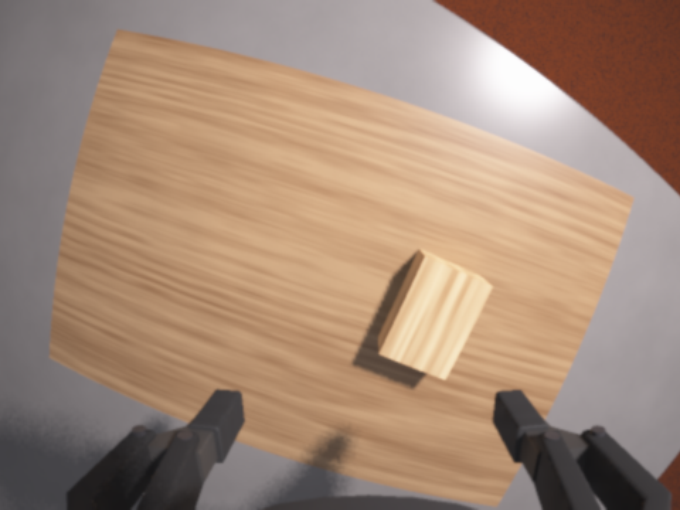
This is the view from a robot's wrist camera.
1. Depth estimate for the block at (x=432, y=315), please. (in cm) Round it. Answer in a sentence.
Seen from the camera, the block at (x=432, y=315) lies at a depth of 22 cm.
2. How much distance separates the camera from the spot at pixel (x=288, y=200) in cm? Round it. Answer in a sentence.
In this image, the depth of the spot at pixel (x=288, y=200) is roughly 25 cm.
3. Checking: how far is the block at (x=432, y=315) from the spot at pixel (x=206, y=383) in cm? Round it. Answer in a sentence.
A string stretched from the block at (x=432, y=315) to the spot at pixel (x=206, y=383) would measure 15 cm.
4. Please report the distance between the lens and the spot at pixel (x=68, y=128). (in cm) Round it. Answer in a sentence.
The photo places the spot at pixel (x=68, y=128) at a depth of 25 cm.
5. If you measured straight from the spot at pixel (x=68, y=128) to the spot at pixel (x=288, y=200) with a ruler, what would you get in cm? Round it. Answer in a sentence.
The spot at pixel (x=68, y=128) and the spot at pixel (x=288, y=200) are 16 cm apart.
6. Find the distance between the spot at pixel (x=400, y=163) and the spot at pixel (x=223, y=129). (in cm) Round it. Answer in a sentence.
The segment joining the spot at pixel (x=400, y=163) and the spot at pixel (x=223, y=129) has a length of 10 cm.
